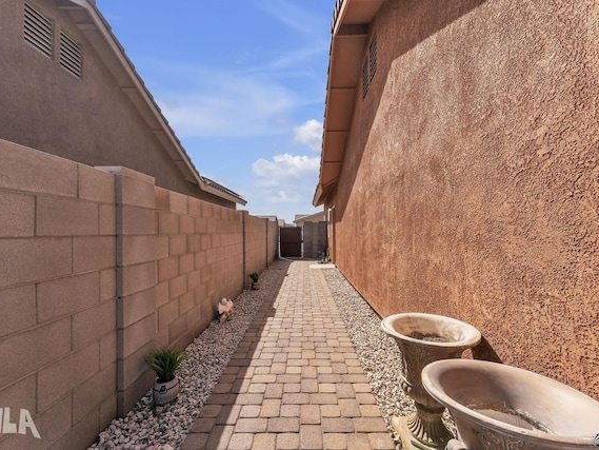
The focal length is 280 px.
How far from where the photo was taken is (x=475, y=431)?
1279 mm

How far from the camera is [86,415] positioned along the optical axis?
2.17 m

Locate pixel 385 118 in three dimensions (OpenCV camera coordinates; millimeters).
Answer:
(1480, -1817, 4707)

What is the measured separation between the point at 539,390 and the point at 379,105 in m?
4.77

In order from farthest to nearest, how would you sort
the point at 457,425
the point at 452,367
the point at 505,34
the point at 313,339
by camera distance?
1. the point at 313,339
2. the point at 505,34
3. the point at 452,367
4. the point at 457,425

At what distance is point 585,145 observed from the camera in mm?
1478

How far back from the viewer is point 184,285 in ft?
13.1

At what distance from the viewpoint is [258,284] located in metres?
8.61

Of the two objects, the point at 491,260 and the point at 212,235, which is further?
the point at 212,235

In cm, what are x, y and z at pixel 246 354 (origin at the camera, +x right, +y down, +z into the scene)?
(-74, 183, 393)

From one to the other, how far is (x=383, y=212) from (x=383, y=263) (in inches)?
35.1

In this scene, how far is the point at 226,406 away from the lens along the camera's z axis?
2784 mm

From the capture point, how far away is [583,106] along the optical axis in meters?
1.49

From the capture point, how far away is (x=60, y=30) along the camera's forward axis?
4.79 meters

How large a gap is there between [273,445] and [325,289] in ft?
19.4

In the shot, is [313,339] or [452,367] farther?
[313,339]

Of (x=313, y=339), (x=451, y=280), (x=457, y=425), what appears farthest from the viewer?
(x=313, y=339)

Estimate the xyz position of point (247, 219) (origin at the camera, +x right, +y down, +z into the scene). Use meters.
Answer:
(-1.54, -0.16, 8.36)

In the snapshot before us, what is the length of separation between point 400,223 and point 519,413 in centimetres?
270

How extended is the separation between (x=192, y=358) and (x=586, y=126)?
4.42 m

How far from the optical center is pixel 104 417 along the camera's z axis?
238cm

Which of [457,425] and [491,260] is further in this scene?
[491,260]

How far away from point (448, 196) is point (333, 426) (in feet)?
7.98
